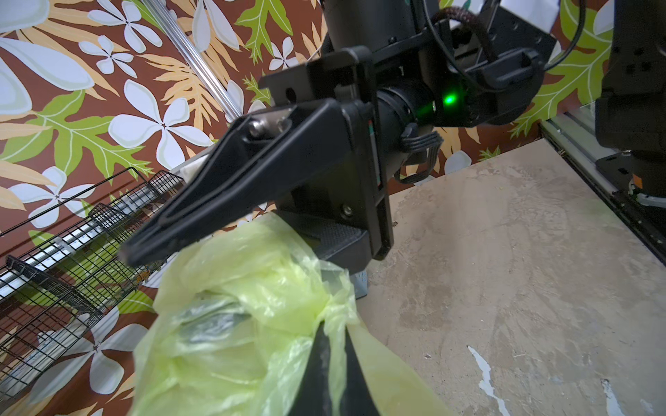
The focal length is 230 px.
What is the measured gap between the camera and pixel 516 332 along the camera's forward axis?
10.84 inches

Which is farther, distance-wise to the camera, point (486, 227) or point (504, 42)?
point (486, 227)

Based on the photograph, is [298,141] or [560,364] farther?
[560,364]

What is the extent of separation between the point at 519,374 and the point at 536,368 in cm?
1.8

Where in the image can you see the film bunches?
[333, 305]

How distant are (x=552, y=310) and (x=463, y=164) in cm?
45.3

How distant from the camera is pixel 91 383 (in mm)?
394

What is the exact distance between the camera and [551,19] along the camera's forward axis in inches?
6.26

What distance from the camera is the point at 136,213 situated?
49.3 centimetres

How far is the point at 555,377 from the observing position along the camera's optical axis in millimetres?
230

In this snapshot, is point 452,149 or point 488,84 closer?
point 488,84

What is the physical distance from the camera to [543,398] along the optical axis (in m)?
0.23

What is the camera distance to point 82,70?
0.50 meters

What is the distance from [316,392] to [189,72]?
891 mm

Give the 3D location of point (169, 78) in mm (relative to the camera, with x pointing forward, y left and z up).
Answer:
(656, 455, 335)

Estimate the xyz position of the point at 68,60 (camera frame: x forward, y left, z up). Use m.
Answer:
(0.489, 0.554, 0.285)

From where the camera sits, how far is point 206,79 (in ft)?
2.43

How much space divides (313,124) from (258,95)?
29.59 inches
